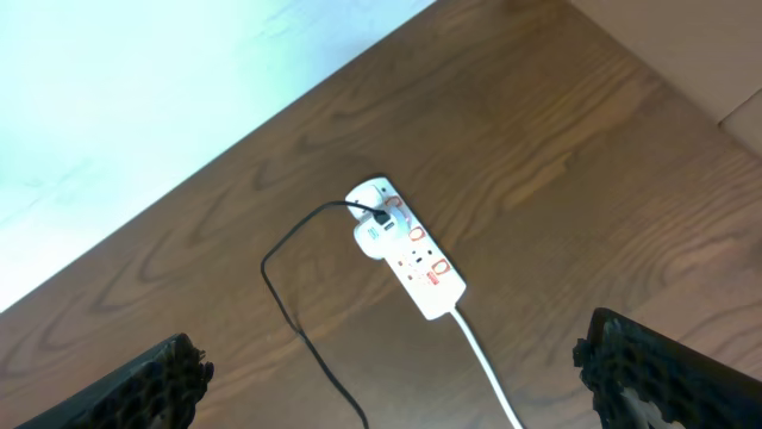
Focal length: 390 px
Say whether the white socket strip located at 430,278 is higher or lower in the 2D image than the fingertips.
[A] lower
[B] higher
B
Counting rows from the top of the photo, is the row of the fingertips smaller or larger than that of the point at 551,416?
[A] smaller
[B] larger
A
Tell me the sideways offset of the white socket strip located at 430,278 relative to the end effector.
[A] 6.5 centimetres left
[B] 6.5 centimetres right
B
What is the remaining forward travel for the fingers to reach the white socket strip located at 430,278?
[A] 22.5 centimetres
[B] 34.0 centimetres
B
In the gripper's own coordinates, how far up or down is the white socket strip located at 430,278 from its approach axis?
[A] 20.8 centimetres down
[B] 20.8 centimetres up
A
